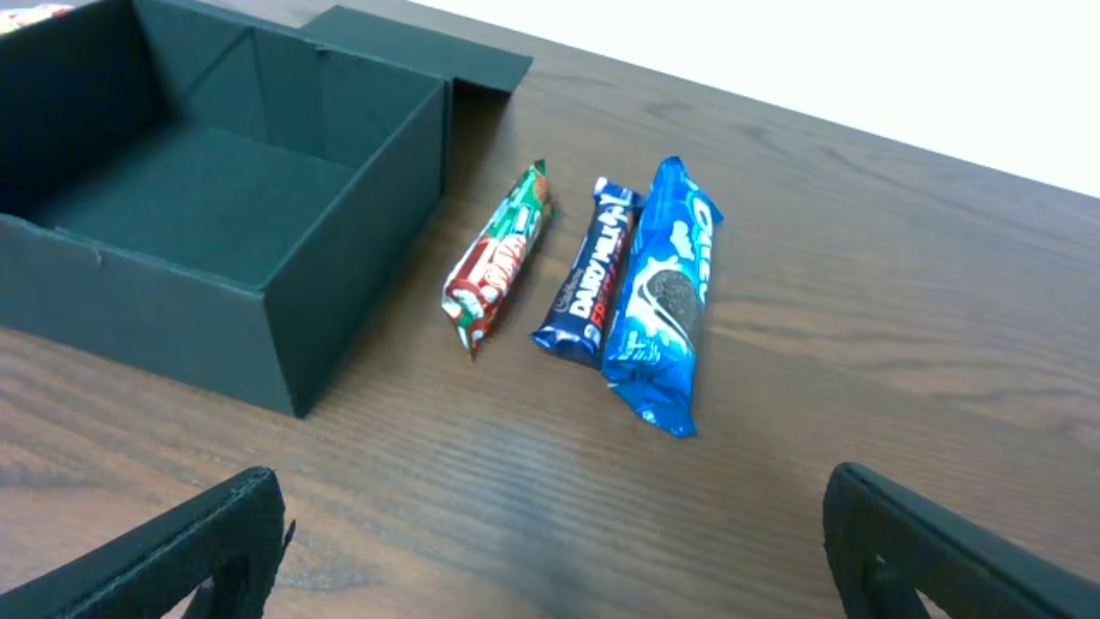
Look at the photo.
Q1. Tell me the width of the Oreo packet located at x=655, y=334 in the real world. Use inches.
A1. 1.7 inches.

